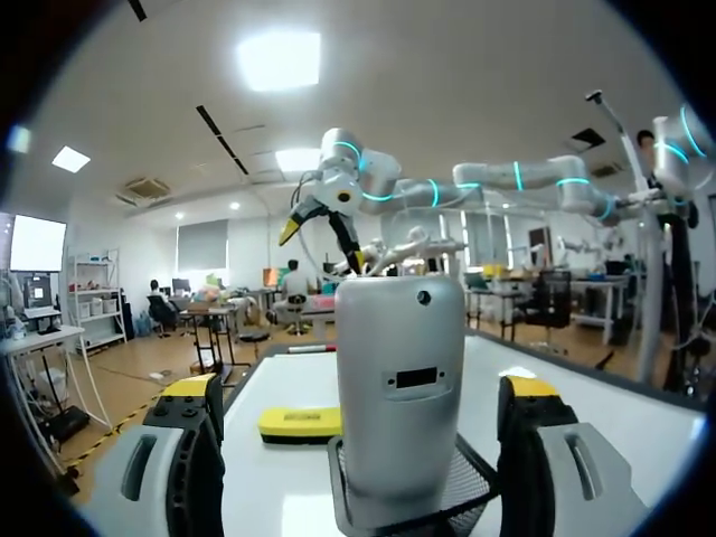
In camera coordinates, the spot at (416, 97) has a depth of 1.81 m.
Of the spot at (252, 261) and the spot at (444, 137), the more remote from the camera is the spot at (252, 261).
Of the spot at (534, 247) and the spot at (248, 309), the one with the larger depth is the spot at (534, 247).
